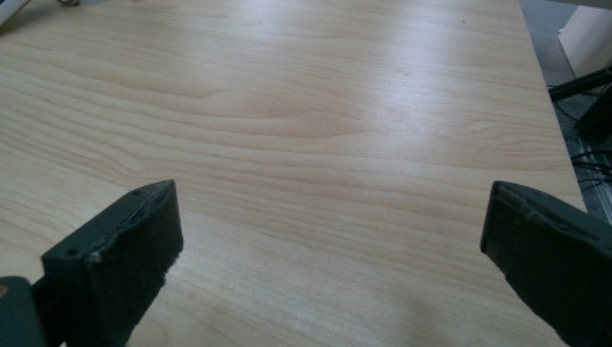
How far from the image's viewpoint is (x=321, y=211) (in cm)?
13.9

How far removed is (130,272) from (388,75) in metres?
0.20

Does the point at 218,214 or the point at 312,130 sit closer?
the point at 218,214

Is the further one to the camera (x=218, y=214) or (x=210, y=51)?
(x=210, y=51)

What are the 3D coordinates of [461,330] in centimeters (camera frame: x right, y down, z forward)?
(5.4, 5.5, 10.8)

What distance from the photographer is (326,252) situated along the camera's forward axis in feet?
0.41

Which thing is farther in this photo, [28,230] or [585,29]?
[585,29]

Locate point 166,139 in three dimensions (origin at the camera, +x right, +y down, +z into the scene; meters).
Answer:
(-0.073, -0.018, 0.165)

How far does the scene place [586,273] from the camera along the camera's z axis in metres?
0.06

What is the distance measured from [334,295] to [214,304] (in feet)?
0.14

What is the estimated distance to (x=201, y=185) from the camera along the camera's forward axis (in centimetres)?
14.6

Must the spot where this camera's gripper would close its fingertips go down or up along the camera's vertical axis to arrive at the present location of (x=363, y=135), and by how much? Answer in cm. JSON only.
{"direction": "up", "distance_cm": 2.7}

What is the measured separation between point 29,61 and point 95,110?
0.268 ft

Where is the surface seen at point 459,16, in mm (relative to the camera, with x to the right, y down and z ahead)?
(140, -142, 283)

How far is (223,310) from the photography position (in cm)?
11.0

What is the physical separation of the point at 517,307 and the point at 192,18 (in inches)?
11.28

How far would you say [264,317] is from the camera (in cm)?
10.9

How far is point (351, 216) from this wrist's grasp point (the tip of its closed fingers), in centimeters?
3.0

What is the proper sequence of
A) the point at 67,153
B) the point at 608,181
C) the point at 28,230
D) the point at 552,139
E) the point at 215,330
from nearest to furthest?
the point at 215,330
the point at 28,230
the point at 67,153
the point at 552,139
the point at 608,181

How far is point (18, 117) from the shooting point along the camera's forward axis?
0.17m

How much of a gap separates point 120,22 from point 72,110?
11.4 centimetres

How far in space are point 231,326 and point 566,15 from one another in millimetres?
2628

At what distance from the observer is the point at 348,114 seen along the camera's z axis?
184 mm

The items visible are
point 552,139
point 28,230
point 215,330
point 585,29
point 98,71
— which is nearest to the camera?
point 215,330

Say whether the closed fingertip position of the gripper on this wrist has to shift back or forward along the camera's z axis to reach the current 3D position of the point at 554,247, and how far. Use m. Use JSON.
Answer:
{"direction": "back", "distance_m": 0.044}

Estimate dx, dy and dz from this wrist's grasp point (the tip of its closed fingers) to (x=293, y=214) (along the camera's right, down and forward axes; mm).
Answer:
(-14, 12, 25)

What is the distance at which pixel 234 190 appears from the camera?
145 millimetres
